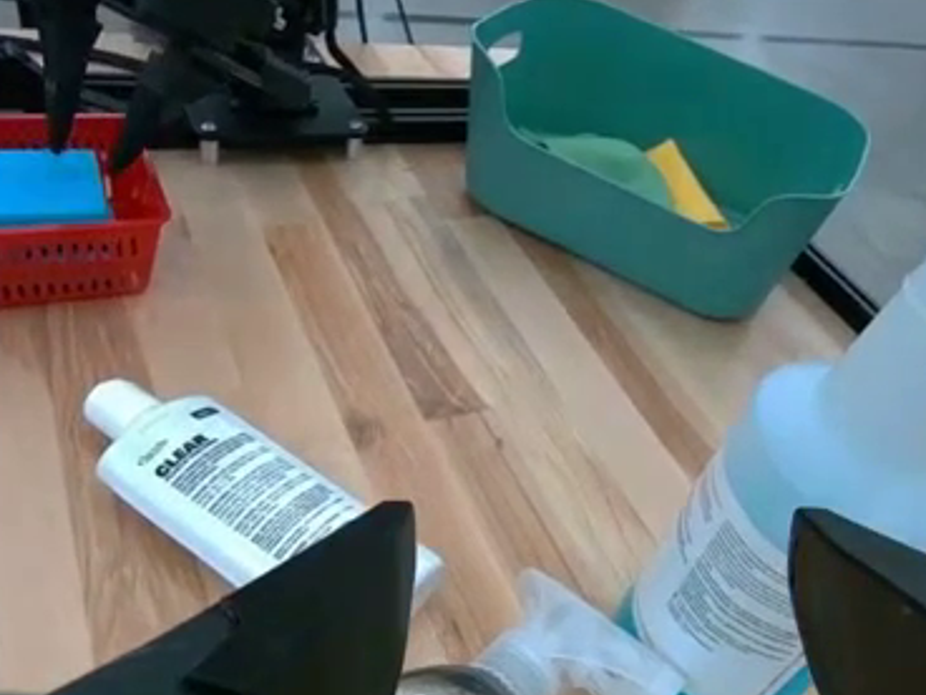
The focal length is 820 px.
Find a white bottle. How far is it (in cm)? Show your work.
Location: (205, 474)
Edges: (166, 532), (247, 423)
Size in pixels = sqrt((247 - 166)**2 + (532 - 423)**2) = 136 px
Actual size ~ 6.1 cm
Distance = focal length * actual size / size in pixels = 820 * 6.1 / 136 = 36.8 cm
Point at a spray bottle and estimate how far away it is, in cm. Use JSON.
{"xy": [846, 436], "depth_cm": 26.4}
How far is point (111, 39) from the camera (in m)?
0.665
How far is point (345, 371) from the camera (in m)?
0.468
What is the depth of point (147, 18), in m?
0.405
